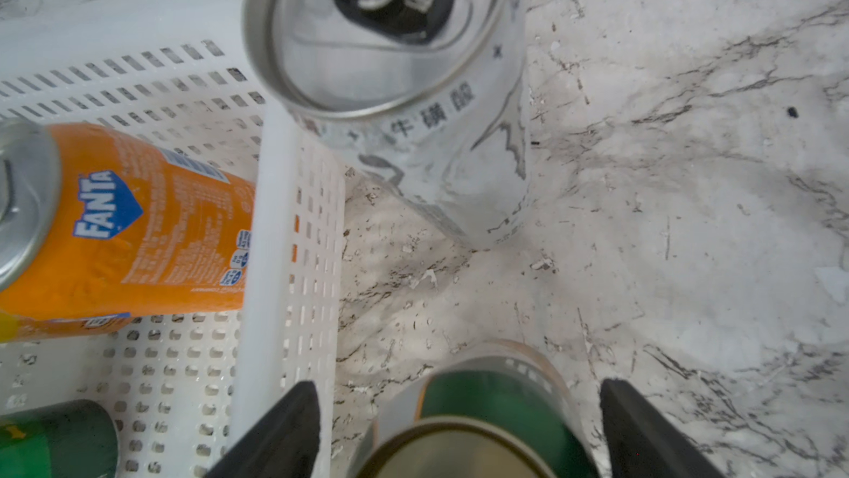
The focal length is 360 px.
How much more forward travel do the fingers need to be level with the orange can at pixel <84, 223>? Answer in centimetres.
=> 3.2
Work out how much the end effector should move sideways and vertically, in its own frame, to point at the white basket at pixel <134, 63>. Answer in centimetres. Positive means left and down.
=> [14.2, -6.7]
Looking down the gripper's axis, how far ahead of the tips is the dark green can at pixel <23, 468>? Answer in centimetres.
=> 3.3
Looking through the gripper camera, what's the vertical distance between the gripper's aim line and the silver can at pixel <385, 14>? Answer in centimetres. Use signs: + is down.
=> -8.6
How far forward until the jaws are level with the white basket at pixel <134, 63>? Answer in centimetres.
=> 10.4
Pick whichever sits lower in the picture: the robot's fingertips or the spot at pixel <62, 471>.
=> the spot at pixel <62, 471>
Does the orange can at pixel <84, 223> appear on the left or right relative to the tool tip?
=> left
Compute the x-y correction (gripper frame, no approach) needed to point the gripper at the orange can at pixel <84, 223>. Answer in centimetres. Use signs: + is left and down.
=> [11.3, -3.3]
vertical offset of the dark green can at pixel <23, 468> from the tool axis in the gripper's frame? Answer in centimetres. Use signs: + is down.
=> 8.8
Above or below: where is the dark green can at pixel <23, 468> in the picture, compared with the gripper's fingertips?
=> below
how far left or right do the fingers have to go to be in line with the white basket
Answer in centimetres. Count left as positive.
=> 14.2
